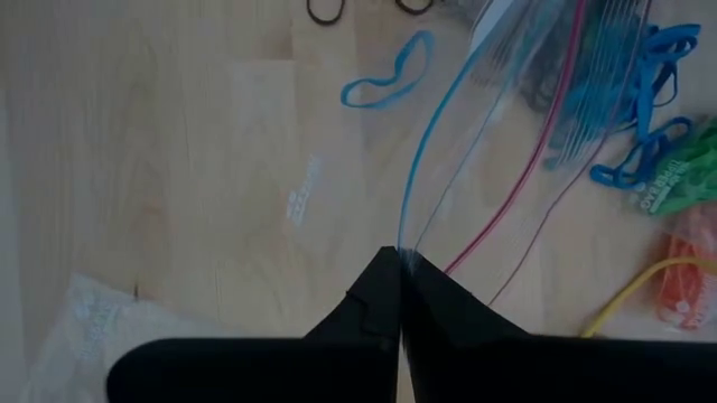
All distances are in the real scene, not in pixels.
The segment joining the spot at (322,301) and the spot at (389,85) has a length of fifteen centimetres.
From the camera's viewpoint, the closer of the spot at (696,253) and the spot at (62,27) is the spot at (62,27).
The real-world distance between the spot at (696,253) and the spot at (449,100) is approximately twenty-one centimetres.
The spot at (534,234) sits twenty-seven centimetres from the camera.
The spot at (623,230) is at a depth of twenty-eight centimetres.
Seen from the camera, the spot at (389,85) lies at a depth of twenty-five centimetres.
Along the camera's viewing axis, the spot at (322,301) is twenty-five centimetres out.
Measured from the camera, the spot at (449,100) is twenty-six centimetres away.
